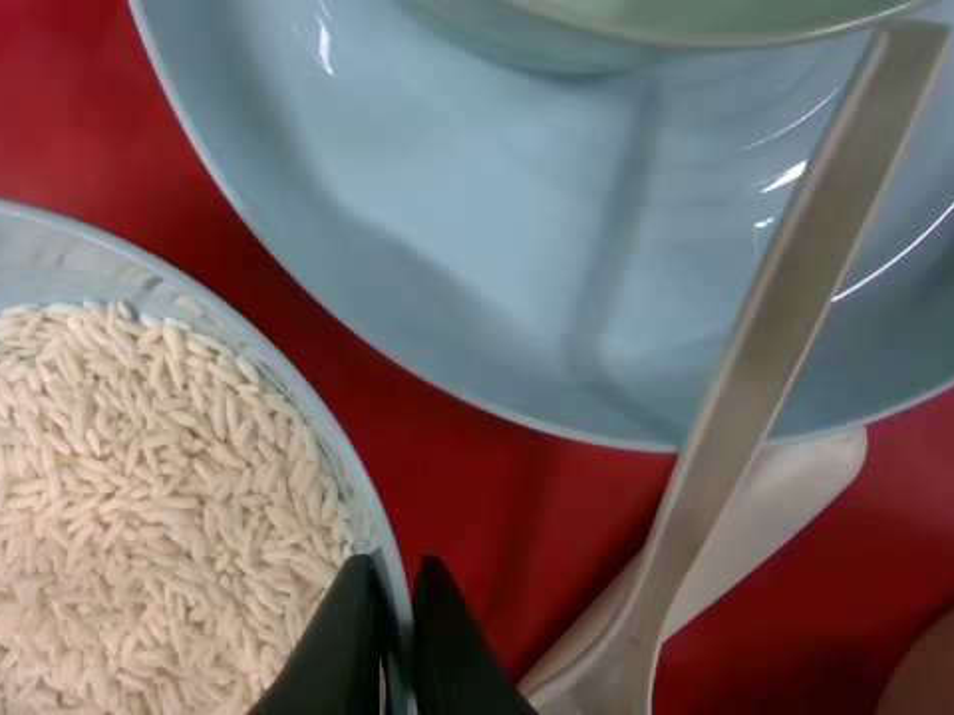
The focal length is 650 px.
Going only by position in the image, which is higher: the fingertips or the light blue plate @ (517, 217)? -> the light blue plate @ (517, 217)
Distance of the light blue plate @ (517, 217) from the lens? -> 11.2 cm
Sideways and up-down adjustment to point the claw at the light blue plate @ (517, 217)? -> right: 2.1 cm; up: 4.5 cm
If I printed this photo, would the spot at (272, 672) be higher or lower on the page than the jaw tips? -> lower
